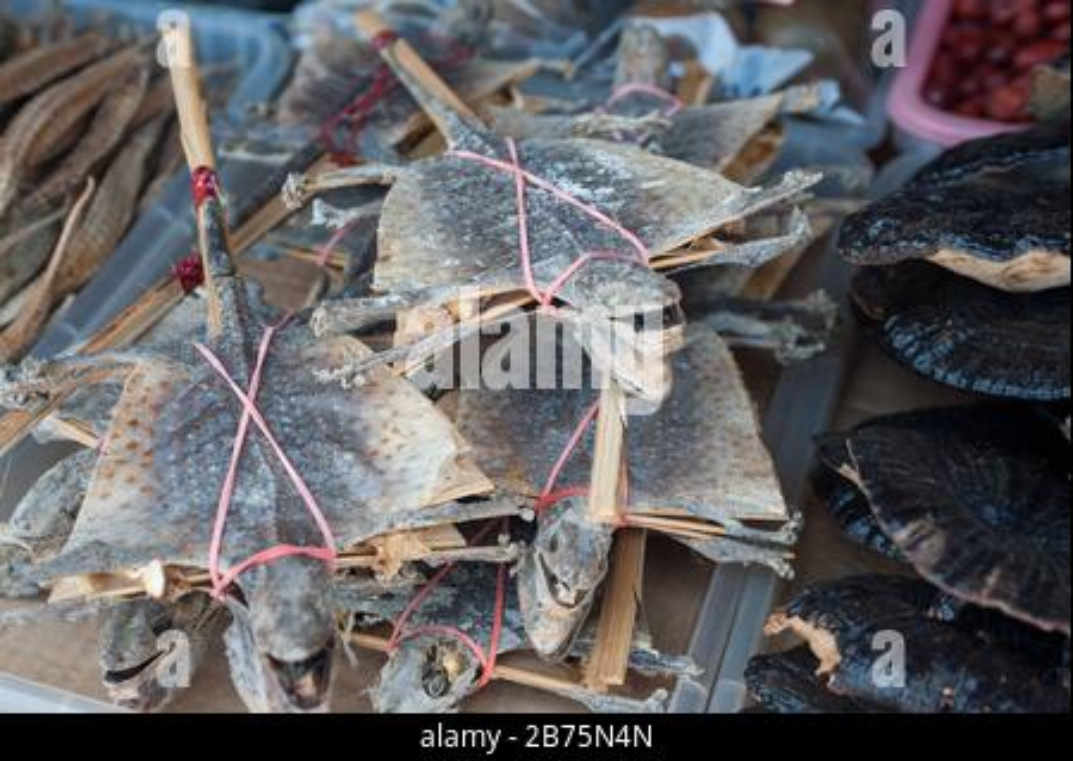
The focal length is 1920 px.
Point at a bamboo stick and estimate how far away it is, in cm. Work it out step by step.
Pixel: (618, 614)
Edges: (602, 690), (635, 530)
Size in the image = √((635 - 602)² + (690 - 530)²) = 163 px
Actual size ≈ 5.0 cm
Distance = focal length · actual size / size in the image = 1920 · 5.0 / 163 = 58.9 cm
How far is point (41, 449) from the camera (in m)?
0.661
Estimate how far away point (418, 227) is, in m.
0.602
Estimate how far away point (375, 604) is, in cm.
58.5
